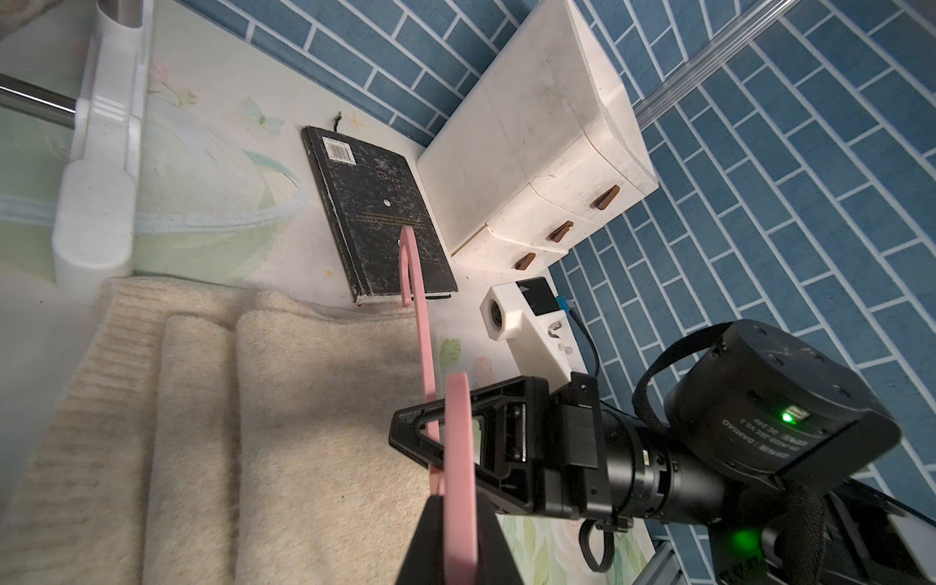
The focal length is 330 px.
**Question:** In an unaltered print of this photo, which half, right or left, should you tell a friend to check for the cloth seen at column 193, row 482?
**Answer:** left

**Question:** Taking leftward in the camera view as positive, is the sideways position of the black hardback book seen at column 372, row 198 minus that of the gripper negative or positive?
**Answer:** positive

